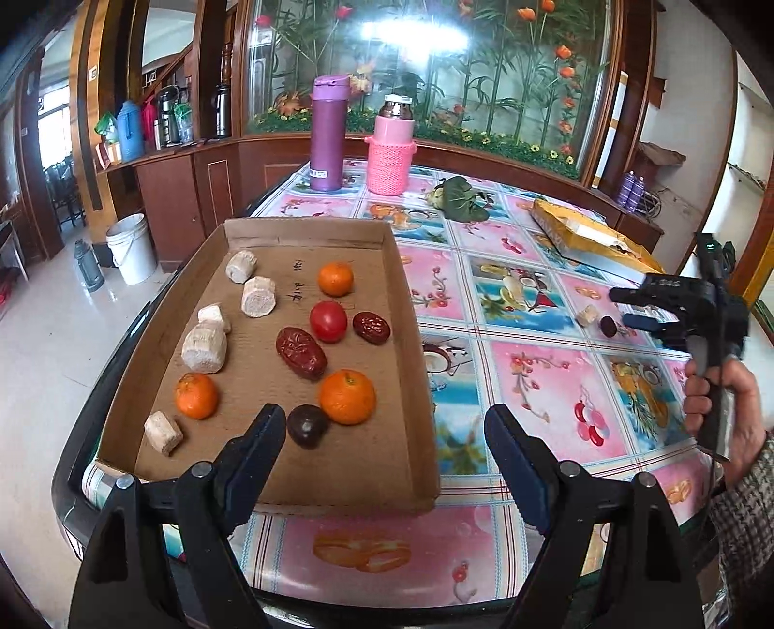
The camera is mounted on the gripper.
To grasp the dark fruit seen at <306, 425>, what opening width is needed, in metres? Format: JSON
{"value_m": 0.025}

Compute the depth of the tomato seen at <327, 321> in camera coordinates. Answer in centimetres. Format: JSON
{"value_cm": 22.2}

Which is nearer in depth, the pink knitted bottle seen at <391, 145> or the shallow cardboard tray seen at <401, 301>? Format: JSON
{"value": "shallow cardboard tray"}

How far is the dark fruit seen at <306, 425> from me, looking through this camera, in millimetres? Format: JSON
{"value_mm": 163}

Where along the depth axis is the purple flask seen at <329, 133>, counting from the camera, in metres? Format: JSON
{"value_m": 0.429}

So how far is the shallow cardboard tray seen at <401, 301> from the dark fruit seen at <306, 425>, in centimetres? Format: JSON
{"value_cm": 13.1}

